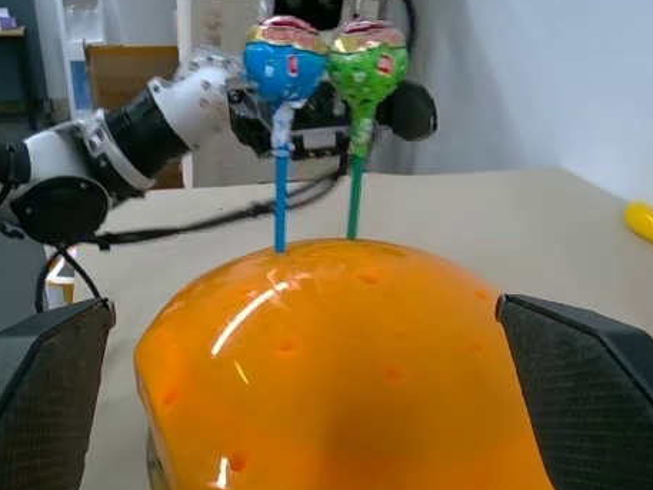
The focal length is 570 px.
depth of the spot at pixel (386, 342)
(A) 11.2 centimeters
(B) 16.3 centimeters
B
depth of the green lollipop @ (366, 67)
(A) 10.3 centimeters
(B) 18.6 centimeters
B
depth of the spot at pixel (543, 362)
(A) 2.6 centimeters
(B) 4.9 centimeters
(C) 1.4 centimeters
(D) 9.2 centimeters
D
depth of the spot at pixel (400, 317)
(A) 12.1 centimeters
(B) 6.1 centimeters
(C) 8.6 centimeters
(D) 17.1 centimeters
D
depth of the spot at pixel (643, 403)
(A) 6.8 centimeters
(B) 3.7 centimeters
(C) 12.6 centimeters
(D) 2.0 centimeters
A
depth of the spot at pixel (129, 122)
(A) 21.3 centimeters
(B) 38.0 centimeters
B
